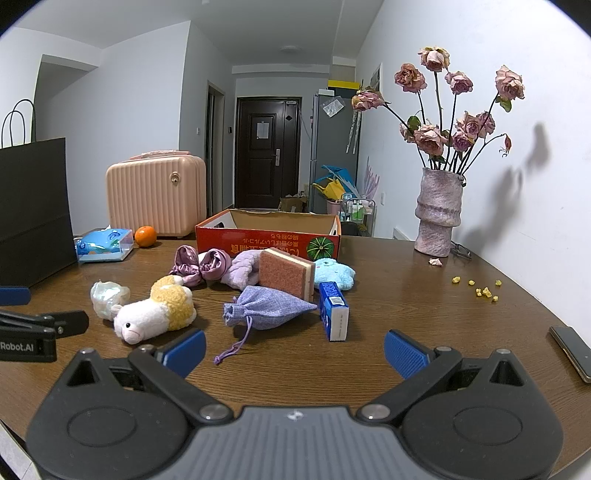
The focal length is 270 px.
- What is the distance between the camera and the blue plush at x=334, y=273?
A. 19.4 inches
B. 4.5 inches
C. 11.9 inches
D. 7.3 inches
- A
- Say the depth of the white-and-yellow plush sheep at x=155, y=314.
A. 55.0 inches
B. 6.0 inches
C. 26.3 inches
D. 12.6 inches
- D
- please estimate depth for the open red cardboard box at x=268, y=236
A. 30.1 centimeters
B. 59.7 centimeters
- B
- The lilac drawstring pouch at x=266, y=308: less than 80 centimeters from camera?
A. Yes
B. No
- A
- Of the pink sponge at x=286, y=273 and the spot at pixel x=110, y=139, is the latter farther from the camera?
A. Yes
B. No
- A
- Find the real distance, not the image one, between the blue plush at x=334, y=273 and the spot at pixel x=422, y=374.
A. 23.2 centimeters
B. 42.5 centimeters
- B
